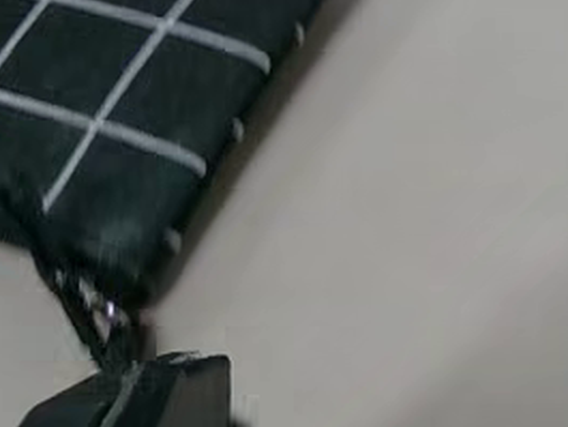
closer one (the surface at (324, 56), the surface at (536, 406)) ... The surface at (536, 406)
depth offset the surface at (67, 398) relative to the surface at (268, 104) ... -0.147 m
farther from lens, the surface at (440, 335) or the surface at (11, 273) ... The surface at (11, 273)
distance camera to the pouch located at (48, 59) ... 0.235 m
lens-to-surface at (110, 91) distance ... 0.222 m
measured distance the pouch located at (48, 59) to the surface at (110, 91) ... 0.024 m
